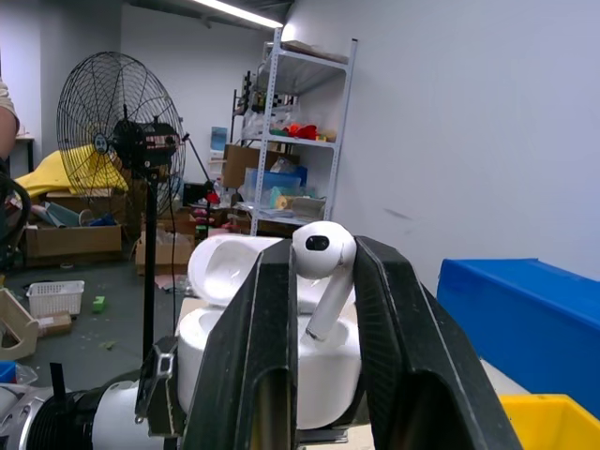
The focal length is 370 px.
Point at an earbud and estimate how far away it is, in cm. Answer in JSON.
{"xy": [322, 258], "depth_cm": 9.2}
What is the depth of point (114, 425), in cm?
21.8
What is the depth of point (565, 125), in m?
0.82
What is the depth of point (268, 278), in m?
0.07
